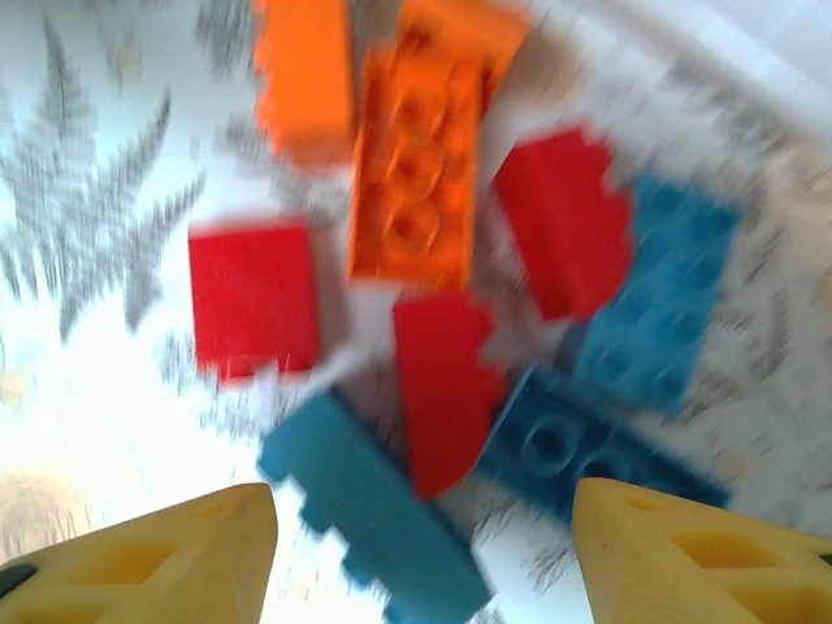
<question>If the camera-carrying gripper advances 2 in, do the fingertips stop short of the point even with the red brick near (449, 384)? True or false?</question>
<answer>false</answer>
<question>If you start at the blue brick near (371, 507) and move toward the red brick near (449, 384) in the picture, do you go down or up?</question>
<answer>up</answer>
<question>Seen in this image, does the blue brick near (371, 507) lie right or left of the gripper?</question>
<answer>left</answer>
